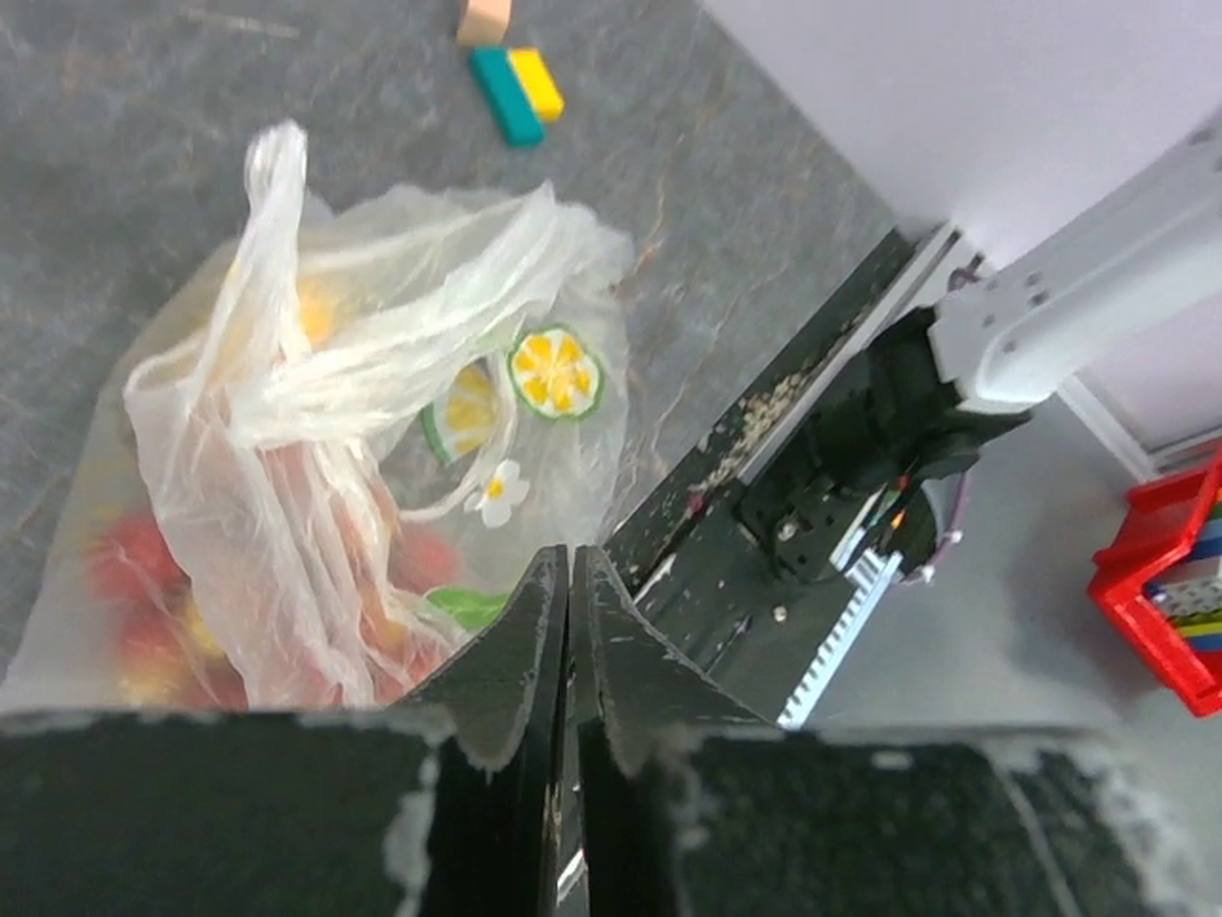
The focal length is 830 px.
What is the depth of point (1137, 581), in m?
0.593
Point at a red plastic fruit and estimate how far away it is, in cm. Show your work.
Pixel: (138, 574)
Edge pixels: (111, 530), (154, 607)
Size in pixels = sqrt((154 - 111)^2 + (607 - 530)^2) = 88 px
Real size: about 3.5 cm
Depth = focal length * real size / size in pixels = 830 * 3.5 / 88 = 33.0 cm
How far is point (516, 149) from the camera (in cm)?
56.6
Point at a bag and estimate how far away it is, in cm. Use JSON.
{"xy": [375, 392], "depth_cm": 30.5}
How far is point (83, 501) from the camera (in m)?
0.335
